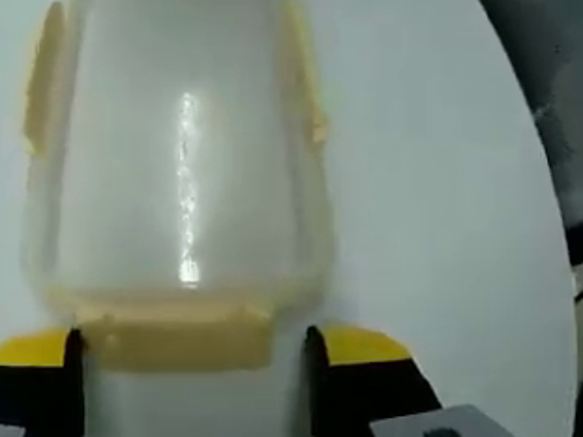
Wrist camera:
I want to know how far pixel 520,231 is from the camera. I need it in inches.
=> 7.0 inches
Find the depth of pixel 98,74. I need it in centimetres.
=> 14.9 centimetres
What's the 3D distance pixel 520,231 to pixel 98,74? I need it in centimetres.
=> 21.5 centimetres
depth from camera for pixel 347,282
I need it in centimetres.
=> 15.3 centimetres
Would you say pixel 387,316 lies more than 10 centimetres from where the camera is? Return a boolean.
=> True
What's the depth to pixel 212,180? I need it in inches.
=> 5.9 inches
